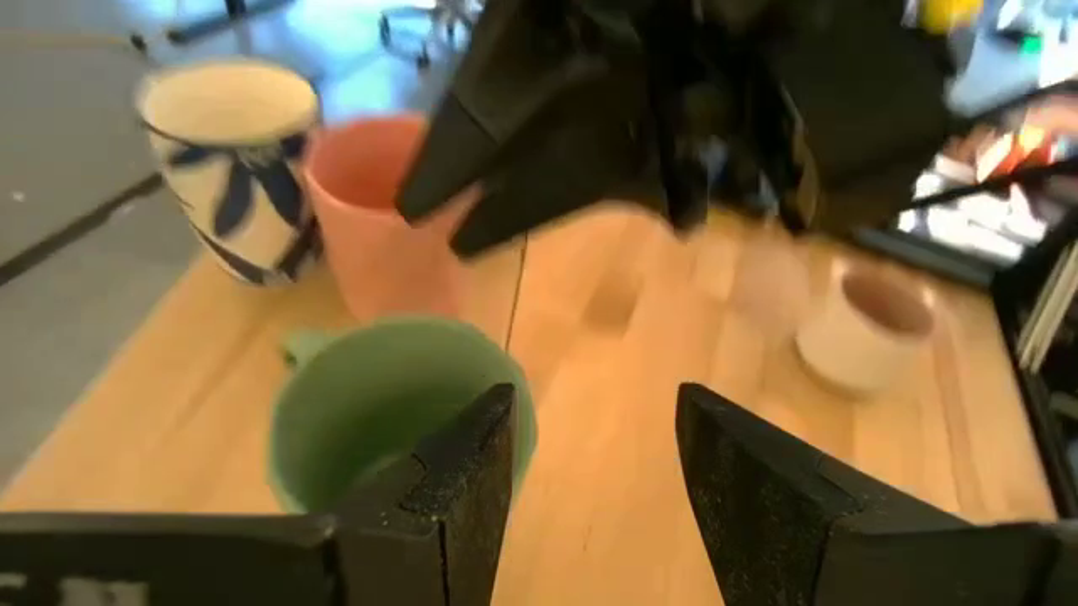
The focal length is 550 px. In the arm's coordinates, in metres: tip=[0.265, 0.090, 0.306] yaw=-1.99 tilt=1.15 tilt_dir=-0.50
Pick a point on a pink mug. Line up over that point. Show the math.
Pink mug: pixel (394, 266)
Spot straight below the gripper: below the image
Gap right in the image: about -0.069 m
Gap up in the image: about 0.145 m
Image right, in the arm's axes = (cos(yaw), sin(yaw)) = (cos(-1.99), sin(-1.99)) = (-0.407, -0.913)
Image up, in the arm's axes = (-sin(yaw), cos(yaw)) = (0.913, -0.407)
Move = gap right * image right + gap up * image up = -0.069 * (-0.407, -0.913) + 0.145 * (0.913, -0.407) = (0.160, 0.004) m
New position = tip + move = (0.265, 0.090) + (0.160, 0.004) = (0.425, 0.094) m
Length of the move = sqrt(0.160^2 + 0.004^2) = 0.160 m
Lined up before the move (within 0.02 m)? 0.160 >= 0.02, so no
